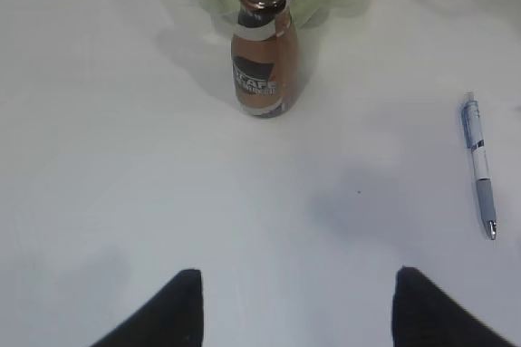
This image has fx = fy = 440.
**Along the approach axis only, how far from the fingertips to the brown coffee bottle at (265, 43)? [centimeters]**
24.9 cm forward.

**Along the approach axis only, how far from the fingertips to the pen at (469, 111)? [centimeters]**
33.2 cm forward.

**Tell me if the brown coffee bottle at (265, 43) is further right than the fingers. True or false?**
False

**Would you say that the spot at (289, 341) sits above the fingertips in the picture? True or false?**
False.

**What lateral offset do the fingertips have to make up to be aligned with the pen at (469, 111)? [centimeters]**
Roughly 17.0 cm to the right.

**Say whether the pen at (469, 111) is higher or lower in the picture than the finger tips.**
In the picture, the pen at (469, 111) appears higher than the finger tips.

